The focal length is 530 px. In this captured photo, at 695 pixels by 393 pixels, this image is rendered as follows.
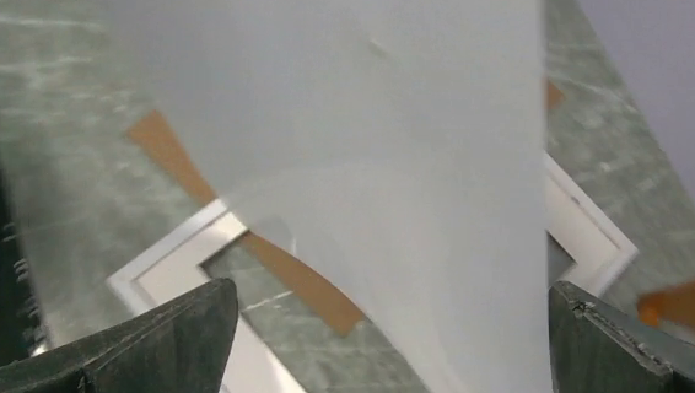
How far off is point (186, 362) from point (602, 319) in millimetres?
90

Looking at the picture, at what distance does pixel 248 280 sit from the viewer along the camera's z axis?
533mm

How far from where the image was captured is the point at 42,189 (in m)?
0.55

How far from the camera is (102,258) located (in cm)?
52.9

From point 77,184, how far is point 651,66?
65.8 cm

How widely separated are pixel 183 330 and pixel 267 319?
0.41 m

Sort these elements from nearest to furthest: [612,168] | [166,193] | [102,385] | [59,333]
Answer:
[102,385], [59,333], [166,193], [612,168]

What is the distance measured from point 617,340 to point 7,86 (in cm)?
64.0

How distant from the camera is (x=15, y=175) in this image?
0.55m

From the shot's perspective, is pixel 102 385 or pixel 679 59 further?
pixel 679 59

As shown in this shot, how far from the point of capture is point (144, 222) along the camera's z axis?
1.787 feet

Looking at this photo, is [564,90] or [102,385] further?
[564,90]

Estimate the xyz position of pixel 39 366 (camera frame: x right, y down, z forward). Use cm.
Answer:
(-5.0, 2.8, 9.1)

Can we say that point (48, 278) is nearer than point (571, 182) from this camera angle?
Yes

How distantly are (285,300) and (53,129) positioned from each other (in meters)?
0.29

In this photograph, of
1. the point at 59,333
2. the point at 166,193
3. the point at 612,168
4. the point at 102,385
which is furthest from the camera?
the point at 612,168

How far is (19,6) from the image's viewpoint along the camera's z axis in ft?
2.02

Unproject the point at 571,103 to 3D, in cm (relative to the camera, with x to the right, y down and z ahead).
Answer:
(28.2, -11.7, 64.7)

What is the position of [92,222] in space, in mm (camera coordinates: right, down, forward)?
(-242, 26, 540)

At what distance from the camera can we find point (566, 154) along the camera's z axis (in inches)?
24.41

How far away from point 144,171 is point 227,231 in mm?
106

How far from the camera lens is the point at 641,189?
614 mm

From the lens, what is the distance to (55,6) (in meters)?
0.62
